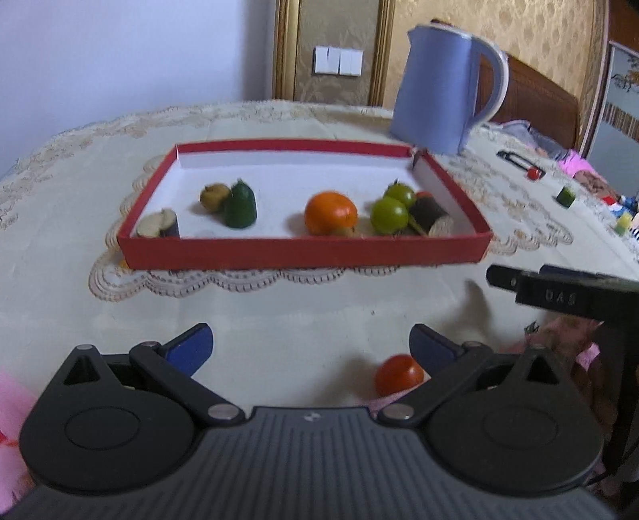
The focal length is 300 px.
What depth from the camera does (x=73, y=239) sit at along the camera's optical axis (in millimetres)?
220

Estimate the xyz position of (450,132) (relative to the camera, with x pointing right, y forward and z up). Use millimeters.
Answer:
(227, 447, 217)

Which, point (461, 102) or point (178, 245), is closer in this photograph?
point (178, 245)

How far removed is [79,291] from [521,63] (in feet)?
6.058

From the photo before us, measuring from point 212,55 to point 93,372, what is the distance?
0.962 m

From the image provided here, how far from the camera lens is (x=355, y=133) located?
0.486 metres

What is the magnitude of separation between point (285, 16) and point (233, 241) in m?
0.814

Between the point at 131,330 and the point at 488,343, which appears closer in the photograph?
the point at 131,330

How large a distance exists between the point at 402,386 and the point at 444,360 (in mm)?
50

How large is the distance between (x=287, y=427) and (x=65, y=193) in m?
0.416

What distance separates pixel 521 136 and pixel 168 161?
1461mm

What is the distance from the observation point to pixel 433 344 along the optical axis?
0.110 meters

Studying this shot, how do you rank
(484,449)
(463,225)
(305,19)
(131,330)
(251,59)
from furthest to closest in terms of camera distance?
1. (251,59)
2. (305,19)
3. (463,225)
4. (131,330)
5. (484,449)

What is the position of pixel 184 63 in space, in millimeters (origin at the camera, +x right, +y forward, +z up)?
(-408, 701, 597)

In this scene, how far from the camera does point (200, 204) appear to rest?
10.73 inches

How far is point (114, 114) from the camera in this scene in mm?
693

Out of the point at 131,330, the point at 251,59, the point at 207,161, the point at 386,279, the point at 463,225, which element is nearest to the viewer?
the point at 131,330

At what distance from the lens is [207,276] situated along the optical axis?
208mm

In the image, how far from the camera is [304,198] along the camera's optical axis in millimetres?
295

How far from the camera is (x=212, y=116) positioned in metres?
0.505

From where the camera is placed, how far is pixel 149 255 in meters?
0.194

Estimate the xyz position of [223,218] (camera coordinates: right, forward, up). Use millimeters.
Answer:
(-83, 250, 36)

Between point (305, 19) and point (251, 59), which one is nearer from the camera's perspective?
point (305, 19)
